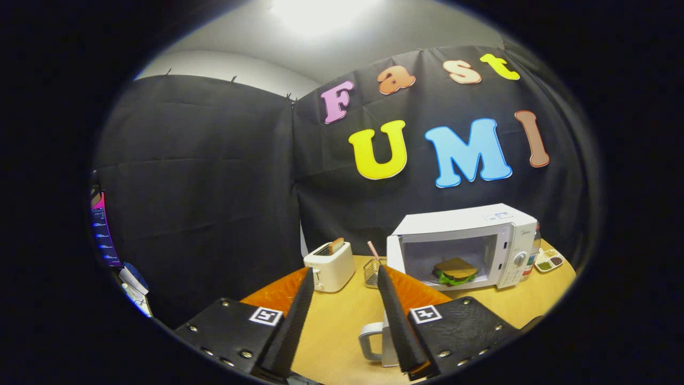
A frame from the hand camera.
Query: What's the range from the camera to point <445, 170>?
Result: 65.2 cm
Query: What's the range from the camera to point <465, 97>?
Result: 53.8 cm
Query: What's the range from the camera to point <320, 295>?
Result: 52.4 cm
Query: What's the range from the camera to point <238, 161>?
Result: 80.0 cm
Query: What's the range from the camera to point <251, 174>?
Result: 86.4 cm
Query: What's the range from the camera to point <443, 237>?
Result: 35.9 cm
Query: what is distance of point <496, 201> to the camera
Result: 52.3 cm
